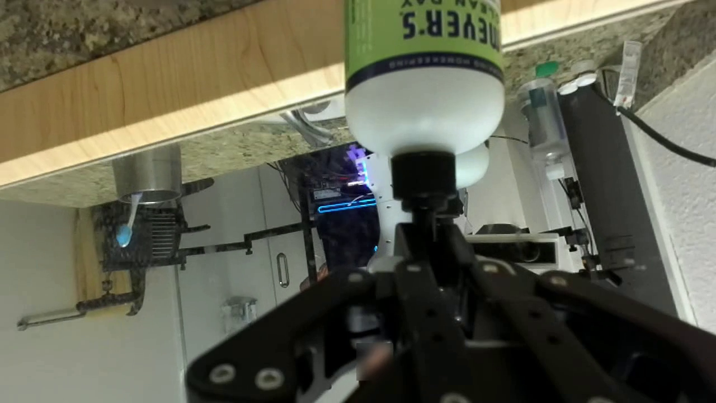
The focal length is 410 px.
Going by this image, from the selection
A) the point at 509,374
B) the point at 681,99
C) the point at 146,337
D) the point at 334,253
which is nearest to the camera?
the point at 509,374

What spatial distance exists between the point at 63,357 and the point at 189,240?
1.10m

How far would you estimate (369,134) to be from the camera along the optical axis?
6.81 inches

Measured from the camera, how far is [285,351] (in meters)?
0.09

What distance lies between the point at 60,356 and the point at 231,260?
1.43 meters

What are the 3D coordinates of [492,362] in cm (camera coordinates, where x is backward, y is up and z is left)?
(-9.0, -3.5, -3.0)

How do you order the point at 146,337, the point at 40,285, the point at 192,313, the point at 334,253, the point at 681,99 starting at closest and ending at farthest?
the point at 681,99, the point at 334,253, the point at 40,285, the point at 146,337, the point at 192,313

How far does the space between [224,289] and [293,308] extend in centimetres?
362.1

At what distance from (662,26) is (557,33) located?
1.358 ft

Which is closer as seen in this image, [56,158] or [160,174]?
[56,158]

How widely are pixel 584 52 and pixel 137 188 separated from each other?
2.056 feet

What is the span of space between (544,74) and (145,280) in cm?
285.2

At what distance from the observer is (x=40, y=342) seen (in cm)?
206.9

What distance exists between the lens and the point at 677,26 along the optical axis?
47.8cm

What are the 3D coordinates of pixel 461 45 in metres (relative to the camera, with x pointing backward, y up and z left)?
(-0.155, 0.060, -0.039)

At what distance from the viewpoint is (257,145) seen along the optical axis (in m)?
0.77

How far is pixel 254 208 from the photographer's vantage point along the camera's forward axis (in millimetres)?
3114

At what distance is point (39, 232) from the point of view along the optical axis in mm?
2220

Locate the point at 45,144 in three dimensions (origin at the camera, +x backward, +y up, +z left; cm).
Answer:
(-29.0, 4.2, 22.0)

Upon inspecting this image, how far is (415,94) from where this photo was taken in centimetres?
15.6

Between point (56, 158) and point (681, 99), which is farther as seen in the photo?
point (681, 99)

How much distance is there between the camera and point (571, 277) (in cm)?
12.1

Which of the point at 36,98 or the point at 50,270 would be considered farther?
the point at 50,270
